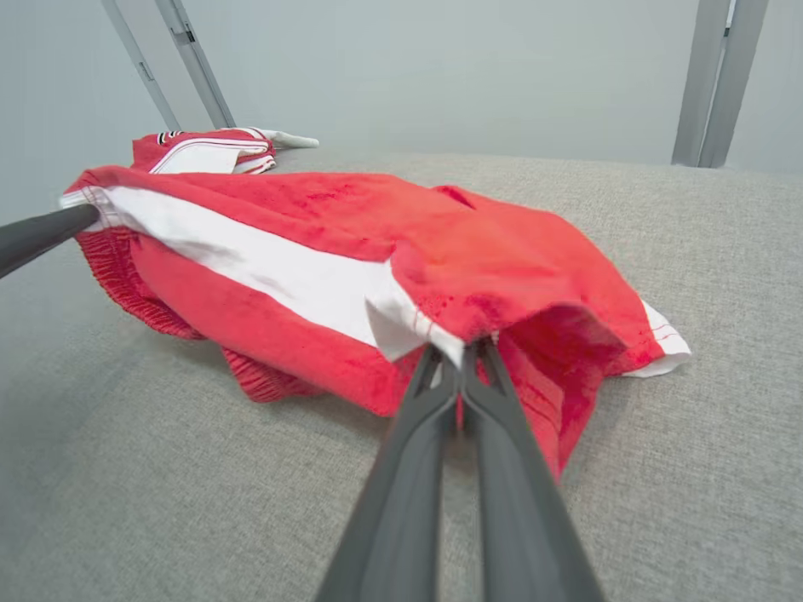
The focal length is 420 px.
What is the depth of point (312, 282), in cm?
18.4
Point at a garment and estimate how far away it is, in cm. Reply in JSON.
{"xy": [376, 243], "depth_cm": 18.4}
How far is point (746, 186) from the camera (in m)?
0.32
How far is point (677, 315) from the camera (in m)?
0.21
